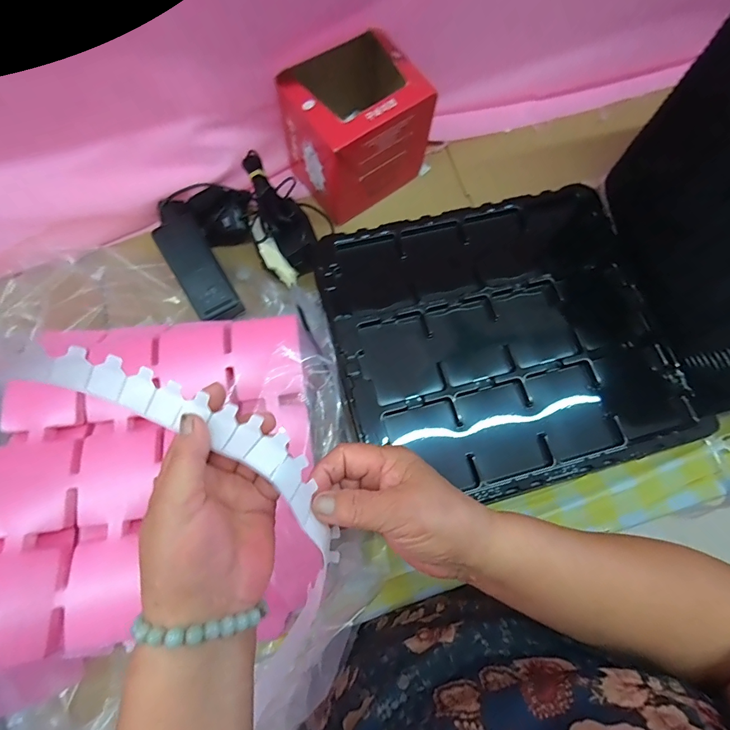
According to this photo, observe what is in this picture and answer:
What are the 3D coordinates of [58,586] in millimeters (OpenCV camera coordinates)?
(-283, 205, 367)

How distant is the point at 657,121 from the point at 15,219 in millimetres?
790

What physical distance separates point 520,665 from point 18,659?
41.0 centimetres

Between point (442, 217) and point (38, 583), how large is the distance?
566 mm

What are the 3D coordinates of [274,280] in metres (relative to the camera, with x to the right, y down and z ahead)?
(-0.114, -0.107, 0.503)

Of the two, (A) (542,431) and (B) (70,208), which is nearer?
(A) (542,431)

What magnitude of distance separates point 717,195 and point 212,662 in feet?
2.03

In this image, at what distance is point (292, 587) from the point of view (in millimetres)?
370

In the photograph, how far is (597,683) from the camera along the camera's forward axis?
0.21 meters

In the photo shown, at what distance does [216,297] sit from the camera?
0.48 metres

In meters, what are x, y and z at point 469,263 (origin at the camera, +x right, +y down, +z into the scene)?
(0.129, -0.125, 0.489)

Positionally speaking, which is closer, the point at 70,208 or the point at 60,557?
the point at 60,557

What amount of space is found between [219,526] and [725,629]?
1.018ft

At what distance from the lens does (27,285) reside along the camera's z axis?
432 mm

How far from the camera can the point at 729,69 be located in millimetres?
366

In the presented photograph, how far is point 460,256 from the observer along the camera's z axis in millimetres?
490

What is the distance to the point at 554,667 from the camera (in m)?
0.26

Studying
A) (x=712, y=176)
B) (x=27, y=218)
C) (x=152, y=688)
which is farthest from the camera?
(x=27, y=218)

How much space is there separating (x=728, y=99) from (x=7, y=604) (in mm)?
801

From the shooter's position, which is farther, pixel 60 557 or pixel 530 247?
pixel 530 247

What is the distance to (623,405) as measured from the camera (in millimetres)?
522

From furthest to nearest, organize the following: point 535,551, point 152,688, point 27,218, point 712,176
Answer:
point 27,218
point 712,176
point 535,551
point 152,688

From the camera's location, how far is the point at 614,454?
0.42m
